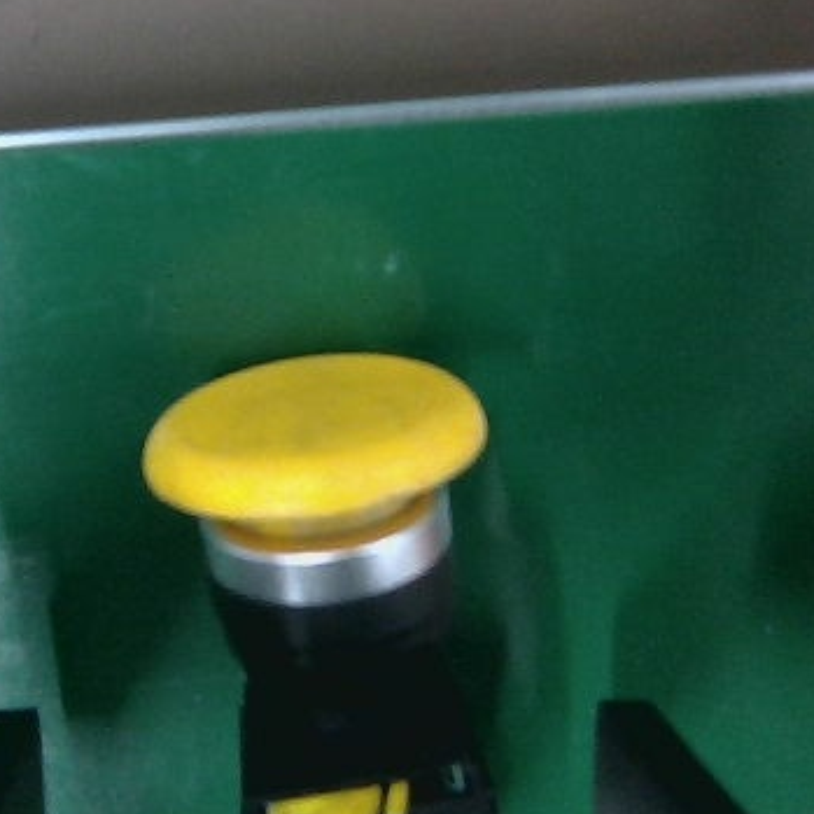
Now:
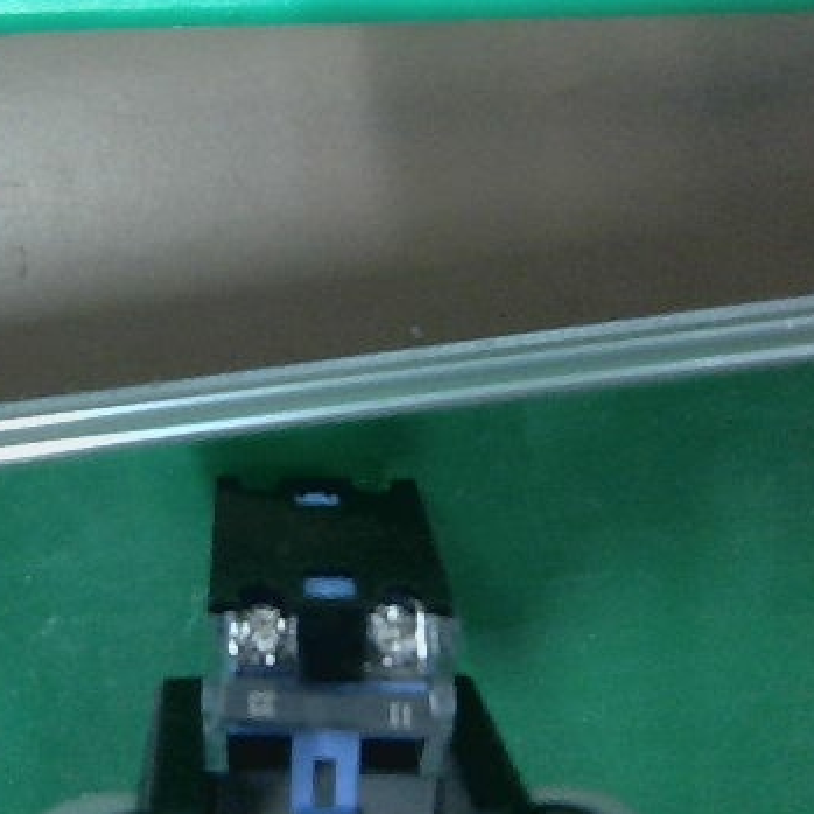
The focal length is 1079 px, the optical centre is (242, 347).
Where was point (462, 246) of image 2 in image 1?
[536, 44]
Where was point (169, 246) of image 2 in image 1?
[206, 20]
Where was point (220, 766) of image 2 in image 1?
on the gripper
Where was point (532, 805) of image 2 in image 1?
on the gripper
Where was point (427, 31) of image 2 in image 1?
out of view
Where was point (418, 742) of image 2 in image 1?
on the gripper
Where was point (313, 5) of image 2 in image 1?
out of view
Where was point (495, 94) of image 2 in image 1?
out of view
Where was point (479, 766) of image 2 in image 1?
on the gripper
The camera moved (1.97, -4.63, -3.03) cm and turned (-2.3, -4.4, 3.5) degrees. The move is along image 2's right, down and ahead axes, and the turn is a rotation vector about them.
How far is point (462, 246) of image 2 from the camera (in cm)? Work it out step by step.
In image 1: (536, 44)
Lens distortion: small
With the camera's turn undone = (536, 44) rotated by (2.3, 4.4, -3.5) degrees = (610, -32)
Disparity in y = -32 - 246 = -278 px
Pixels from centre = -32 - 347 = -379 px
Depth = (focal length * move down - pixels from centre * move ahead) / disparity = (1079 * (-4.63) - (-379) * (-3.03)) / (-278) = (-4995.77 - 1148.37) / (-278) = -6144.14 / (-278) = 22.1 cm
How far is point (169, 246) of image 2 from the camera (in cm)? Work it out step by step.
In image 1: (206, 20)
Lens distortion: small
With the camera's turn undone = (206, 20) rotated by (2.3, 4.4, -3.5) degrees = (267, -27)
Disparity in y = -27 - 246 = -273 px
Pixels from centre = -27 - 347 = -374 px
Depth = (focal length * move down - pixels from centre * move ahead) / disparity = (1079 * (-4.63) - (-374) * (-3.03)) / (-273) = (-4995.77 - 1133.22) / (-273) = -6128.99 / (-273) = 22.5 cm
